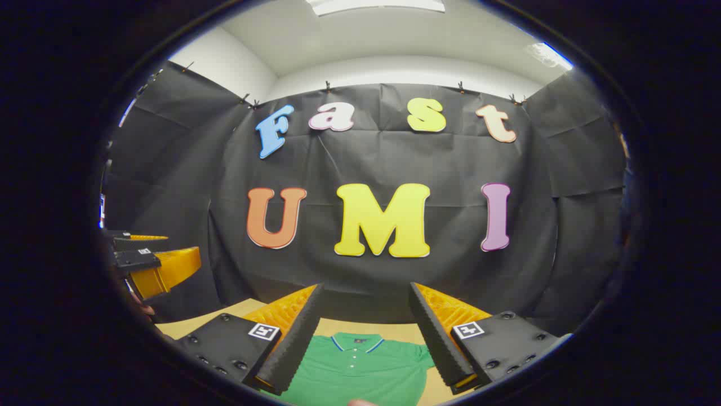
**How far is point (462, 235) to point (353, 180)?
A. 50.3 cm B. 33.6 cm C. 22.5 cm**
A

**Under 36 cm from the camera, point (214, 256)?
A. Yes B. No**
B

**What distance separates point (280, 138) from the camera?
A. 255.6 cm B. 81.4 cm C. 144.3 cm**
B

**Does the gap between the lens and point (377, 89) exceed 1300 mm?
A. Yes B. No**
B

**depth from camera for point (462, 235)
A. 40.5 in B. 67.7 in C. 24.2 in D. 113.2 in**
C

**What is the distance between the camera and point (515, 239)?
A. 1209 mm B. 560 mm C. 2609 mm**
B

